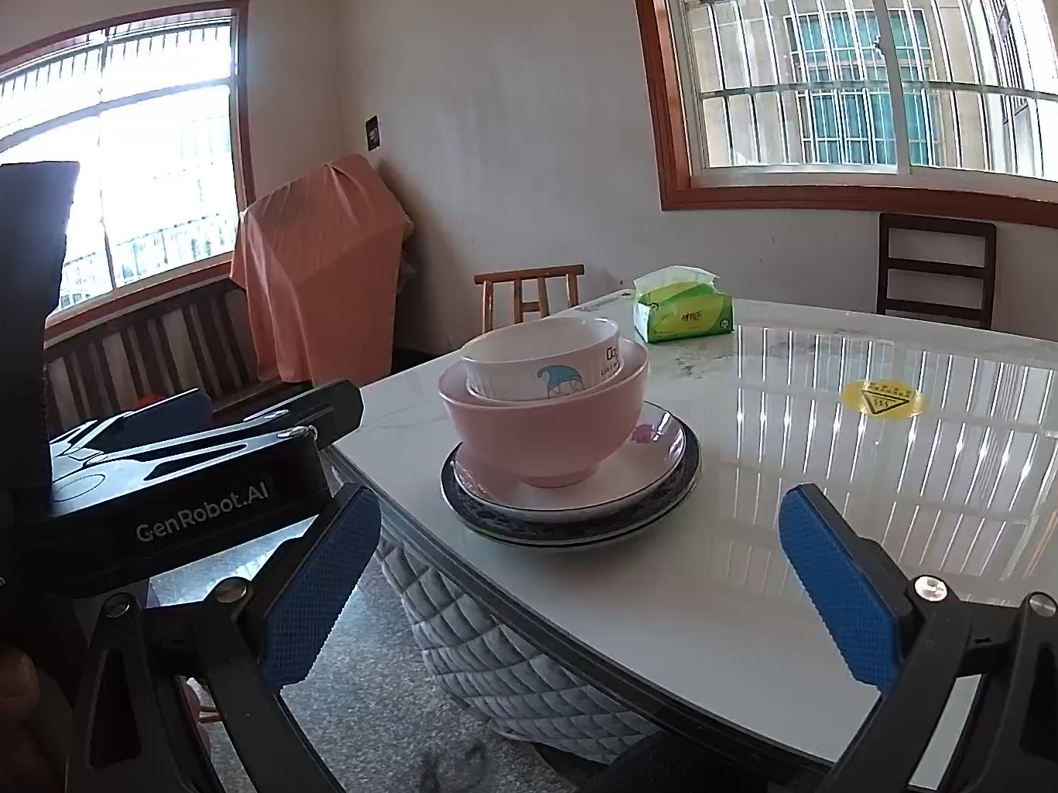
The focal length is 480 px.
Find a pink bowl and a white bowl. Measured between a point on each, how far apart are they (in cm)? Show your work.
Pink bowl: pixel (549, 443), depth ~ 28.8 cm
White bowl: pixel (562, 359), depth ~ 29.2 cm
Offset across the image ~ 5.2 cm
Depth offset = 29.2 - 28.8 = 0.4 cm
Total distance = sqrt(offset across the image**2 + depth offset**2) = sqrt(5.2**2 + 0.4**2) = 5.2 cm
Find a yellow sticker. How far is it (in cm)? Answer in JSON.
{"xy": [888, 398], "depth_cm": 42.6}
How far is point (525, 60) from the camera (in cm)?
161.5
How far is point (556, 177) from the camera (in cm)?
171.7
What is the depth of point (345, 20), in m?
2.25
